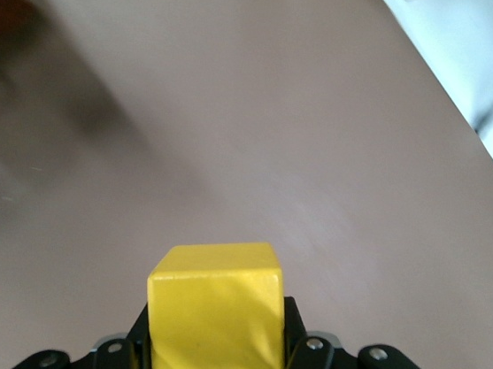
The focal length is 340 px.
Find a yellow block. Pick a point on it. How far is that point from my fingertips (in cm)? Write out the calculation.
Where the fingertips would meet: at (222, 312), depth ≈ 16.4 cm
Yellow block: at (216, 295), depth ≈ 12.5 cm
Forward = object depth - fingertip depth = 12.5 - 16.4 = -3.9 cm
Right of the fingertips ≈ 0.0 cm
Down from the fingertips ≈ -2.1 cm
Straight-line distance = √(forward² + right² + down²) = √((-3.9)² + 0.0² + (-2.1)²) = 4.4 cm
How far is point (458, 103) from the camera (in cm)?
47.3
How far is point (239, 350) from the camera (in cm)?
12.5
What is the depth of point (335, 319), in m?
0.49
